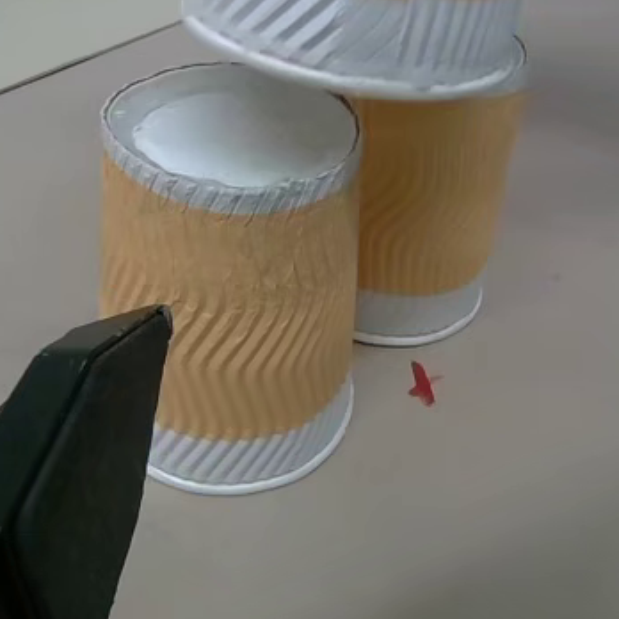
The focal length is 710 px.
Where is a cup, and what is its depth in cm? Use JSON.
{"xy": [228, 159], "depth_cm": 14.4}
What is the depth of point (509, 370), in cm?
23.3
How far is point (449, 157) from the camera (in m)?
0.190
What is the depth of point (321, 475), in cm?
19.5
